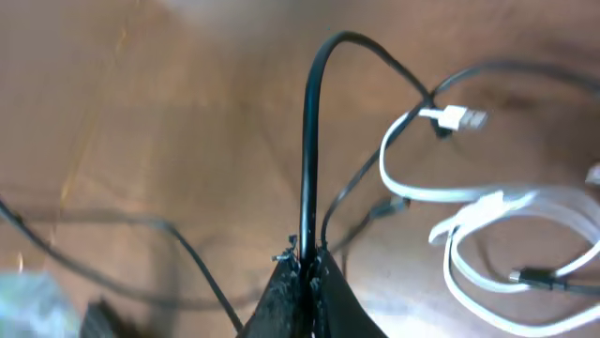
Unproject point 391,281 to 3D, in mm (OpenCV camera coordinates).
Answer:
(84, 102, 272)

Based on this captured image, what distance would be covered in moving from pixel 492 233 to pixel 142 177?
570mm

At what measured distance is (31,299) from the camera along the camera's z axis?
2.591ft

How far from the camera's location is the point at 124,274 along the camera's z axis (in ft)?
1.763

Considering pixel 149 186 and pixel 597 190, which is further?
pixel 149 186

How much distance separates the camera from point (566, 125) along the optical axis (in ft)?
0.742

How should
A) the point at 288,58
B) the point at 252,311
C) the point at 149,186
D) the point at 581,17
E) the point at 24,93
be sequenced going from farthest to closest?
the point at 24,93 → the point at 149,186 → the point at 288,58 → the point at 252,311 → the point at 581,17

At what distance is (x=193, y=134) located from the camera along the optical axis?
0.515 m

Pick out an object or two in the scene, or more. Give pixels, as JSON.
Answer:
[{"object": "white cable", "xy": [487, 208]}]

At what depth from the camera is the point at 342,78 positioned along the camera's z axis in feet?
1.182

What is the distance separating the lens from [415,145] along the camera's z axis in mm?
289

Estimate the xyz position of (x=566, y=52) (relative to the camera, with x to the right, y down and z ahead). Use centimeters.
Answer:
(21.3, -9.1, 23.8)

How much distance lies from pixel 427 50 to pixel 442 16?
0.037 m

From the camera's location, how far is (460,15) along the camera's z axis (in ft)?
0.969

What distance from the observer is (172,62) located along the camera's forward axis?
2.051 ft

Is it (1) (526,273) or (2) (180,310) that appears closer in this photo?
(1) (526,273)

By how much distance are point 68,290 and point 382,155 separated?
734 millimetres

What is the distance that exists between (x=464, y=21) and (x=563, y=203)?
186mm
